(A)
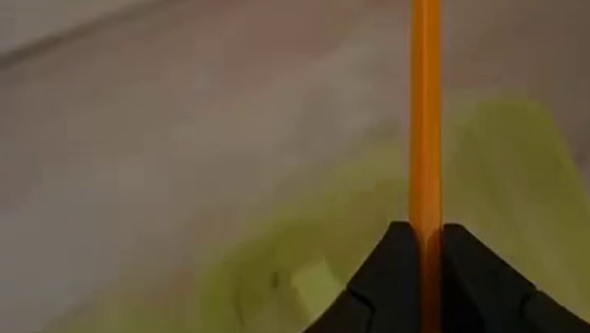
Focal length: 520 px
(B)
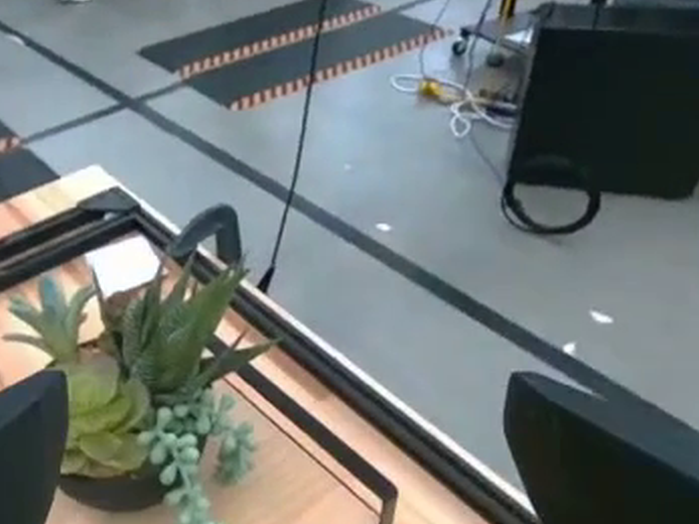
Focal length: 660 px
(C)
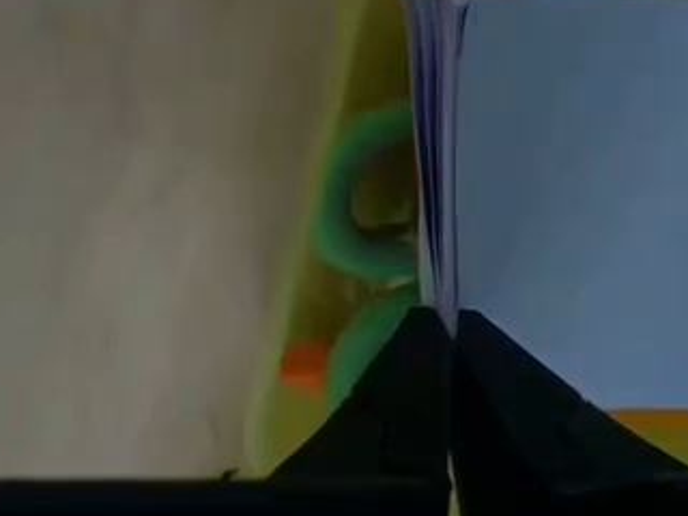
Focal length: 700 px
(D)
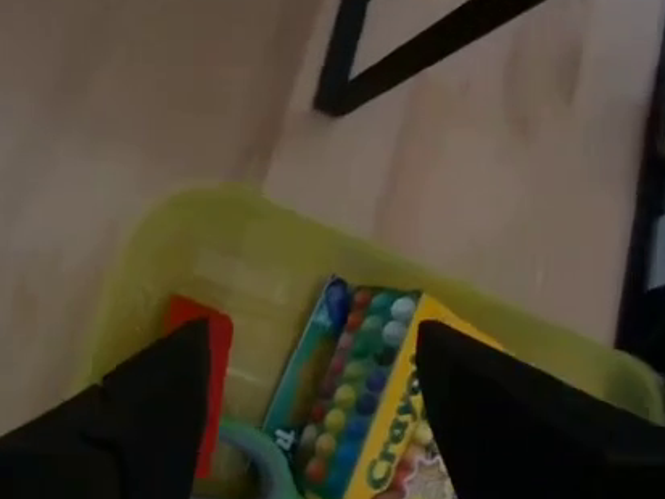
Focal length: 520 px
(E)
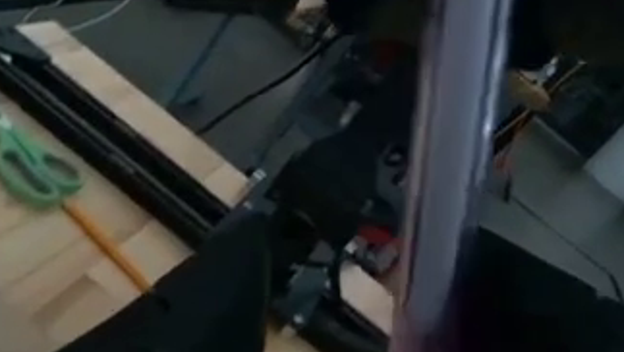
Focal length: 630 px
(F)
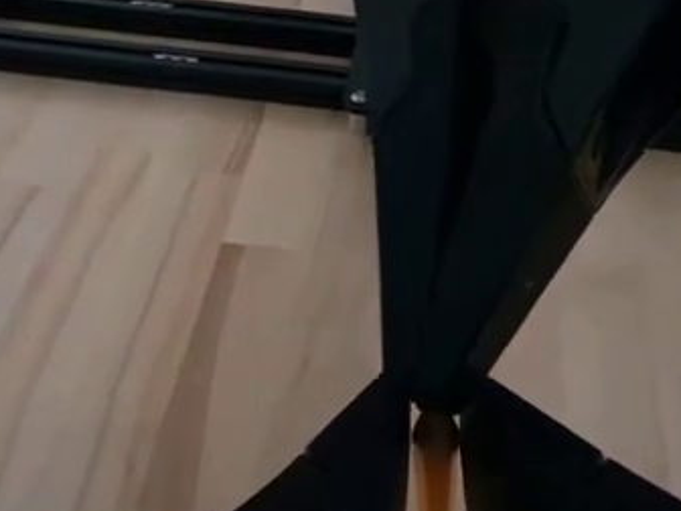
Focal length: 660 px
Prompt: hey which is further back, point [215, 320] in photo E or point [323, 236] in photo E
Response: point [323, 236] in photo E

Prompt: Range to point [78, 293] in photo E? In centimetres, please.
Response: around 49.0 centimetres

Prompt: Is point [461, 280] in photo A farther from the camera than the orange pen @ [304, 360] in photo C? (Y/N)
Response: N

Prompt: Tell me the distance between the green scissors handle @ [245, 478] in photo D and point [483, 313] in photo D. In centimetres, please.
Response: around 10.9 centimetres

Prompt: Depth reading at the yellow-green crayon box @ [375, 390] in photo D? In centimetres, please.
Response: around 16.4 centimetres

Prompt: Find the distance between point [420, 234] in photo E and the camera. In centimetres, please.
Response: around 8.5 centimetres

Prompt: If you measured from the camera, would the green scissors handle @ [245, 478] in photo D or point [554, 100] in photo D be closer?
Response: the green scissors handle @ [245, 478] in photo D

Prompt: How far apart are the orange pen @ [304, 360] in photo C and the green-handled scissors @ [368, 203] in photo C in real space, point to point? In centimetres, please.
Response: around 4.1 centimetres

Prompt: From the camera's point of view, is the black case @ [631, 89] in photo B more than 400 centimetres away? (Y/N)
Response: N

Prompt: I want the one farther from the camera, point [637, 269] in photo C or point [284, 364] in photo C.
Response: point [284, 364] in photo C

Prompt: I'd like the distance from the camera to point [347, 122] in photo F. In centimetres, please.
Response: around 41.3 centimetres

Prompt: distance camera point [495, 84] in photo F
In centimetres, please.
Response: around 8.0 centimetres

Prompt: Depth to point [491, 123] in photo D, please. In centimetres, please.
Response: around 24.4 centimetres

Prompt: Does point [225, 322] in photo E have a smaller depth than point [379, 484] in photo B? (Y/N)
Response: Y

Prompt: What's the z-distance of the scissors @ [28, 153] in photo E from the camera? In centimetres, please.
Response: around 56.3 centimetres

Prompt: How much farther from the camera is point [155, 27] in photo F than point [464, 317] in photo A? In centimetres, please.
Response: 39.7 centimetres

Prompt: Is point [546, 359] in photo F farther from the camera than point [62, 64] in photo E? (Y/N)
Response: N

